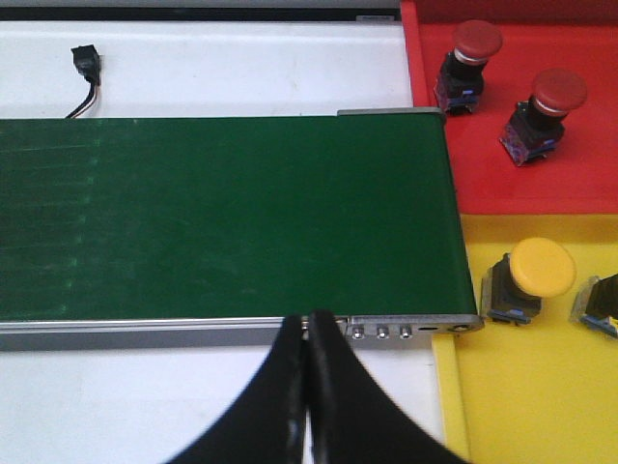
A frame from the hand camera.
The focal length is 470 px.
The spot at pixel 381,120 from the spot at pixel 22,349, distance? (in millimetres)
297 millimetres
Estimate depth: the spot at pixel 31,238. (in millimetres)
300 millimetres
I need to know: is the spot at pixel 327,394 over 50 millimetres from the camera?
yes
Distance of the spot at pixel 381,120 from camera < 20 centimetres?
no
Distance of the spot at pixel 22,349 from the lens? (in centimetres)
33.0 centimetres
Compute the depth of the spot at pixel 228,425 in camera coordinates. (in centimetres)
6.9 centimetres
